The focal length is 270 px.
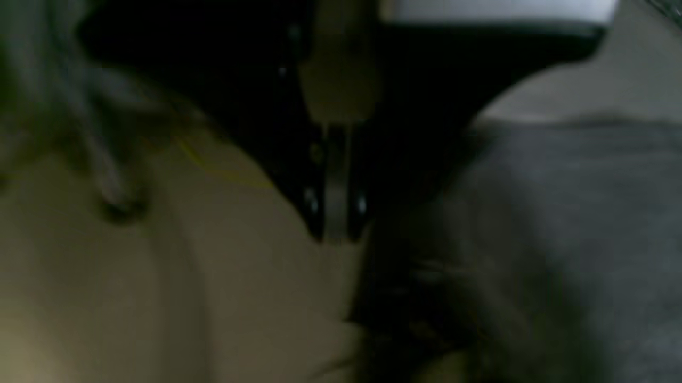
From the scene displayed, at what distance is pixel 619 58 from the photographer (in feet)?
0.897

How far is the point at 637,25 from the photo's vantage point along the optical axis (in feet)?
1.089
